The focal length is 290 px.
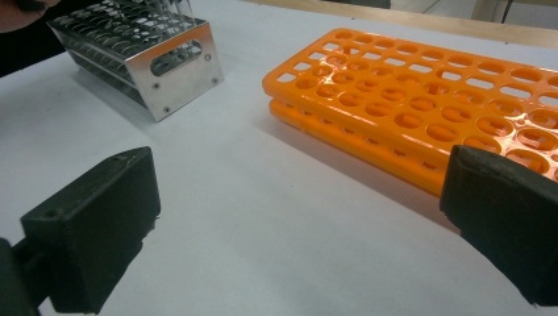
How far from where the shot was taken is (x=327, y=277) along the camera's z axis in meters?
0.176

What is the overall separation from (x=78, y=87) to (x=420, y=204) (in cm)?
45.3

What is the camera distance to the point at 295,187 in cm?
22.9

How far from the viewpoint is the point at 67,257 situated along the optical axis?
2.20 inches

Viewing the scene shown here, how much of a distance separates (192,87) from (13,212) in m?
0.203

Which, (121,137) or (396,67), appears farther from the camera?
(121,137)

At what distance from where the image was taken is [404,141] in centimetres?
18.6

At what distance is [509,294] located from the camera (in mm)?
156

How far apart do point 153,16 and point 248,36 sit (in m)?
0.146

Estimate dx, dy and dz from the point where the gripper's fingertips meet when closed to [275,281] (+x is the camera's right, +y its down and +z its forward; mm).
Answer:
(-11, 71, 66)

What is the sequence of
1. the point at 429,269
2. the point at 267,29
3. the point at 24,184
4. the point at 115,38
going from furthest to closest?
1. the point at 267,29
2. the point at 115,38
3. the point at 24,184
4. the point at 429,269

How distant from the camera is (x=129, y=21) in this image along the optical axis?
1.116ft

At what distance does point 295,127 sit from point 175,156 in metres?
0.119

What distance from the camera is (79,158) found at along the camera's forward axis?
11.49 inches

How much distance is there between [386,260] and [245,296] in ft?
0.296

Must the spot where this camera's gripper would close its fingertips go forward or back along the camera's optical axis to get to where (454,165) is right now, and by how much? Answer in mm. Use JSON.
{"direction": "back", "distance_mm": 35}

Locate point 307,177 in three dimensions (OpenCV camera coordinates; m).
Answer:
(0.023, 0.016, 0.235)

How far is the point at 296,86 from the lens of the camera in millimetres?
245

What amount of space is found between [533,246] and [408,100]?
0.537ft

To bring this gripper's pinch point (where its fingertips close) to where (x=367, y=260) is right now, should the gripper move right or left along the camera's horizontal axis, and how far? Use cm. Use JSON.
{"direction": "right", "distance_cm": 4.7}

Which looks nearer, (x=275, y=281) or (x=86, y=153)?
(x=275, y=281)

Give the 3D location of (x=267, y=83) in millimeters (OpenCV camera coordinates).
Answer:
(-10, -66, 254)

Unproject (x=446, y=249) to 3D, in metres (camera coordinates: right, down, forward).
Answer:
(0.105, 0.057, 0.178)

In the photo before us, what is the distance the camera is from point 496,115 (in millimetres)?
185

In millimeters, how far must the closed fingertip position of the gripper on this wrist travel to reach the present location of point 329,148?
147

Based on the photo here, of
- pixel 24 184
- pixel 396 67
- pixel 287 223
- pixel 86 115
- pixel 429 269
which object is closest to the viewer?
pixel 429 269

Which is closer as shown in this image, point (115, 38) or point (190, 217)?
point (190, 217)
